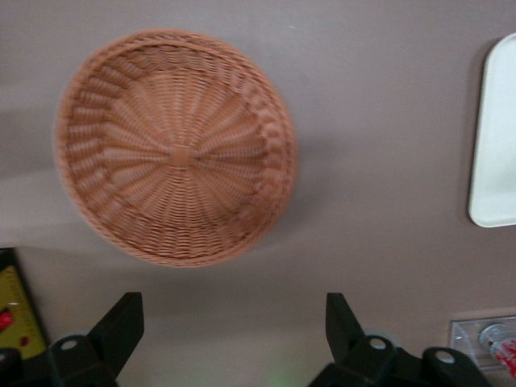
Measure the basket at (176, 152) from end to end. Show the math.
Real size ≈ 28.9 cm
Edges: (121, 38), (230, 257)
Apparent size = √((230 - 121)² + (257 - 38)²) = 245 px
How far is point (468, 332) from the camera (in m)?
0.532
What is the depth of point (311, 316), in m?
0.523
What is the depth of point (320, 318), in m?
0.525
